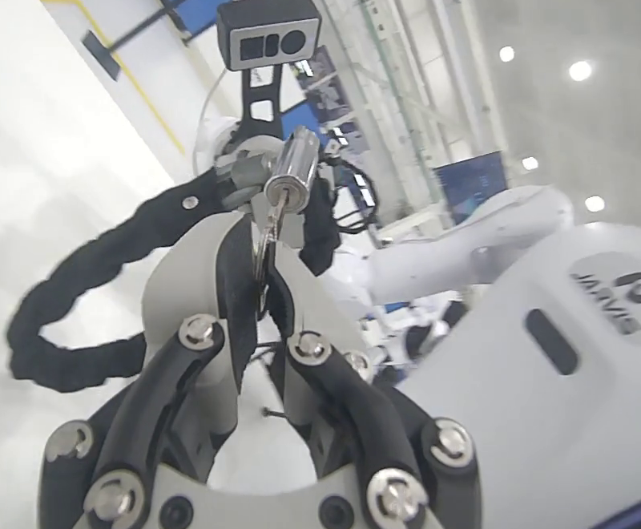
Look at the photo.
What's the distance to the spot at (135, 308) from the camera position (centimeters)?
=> 45.7 centimeters.
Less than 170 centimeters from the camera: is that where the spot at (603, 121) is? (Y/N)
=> N.
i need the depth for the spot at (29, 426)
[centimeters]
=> 26.7 centimeters.
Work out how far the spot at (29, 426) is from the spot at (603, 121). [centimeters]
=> 530.1 centimeters.
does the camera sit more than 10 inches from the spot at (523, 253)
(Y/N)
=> Y.
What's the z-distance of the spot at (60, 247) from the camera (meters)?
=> 0.370 meters.
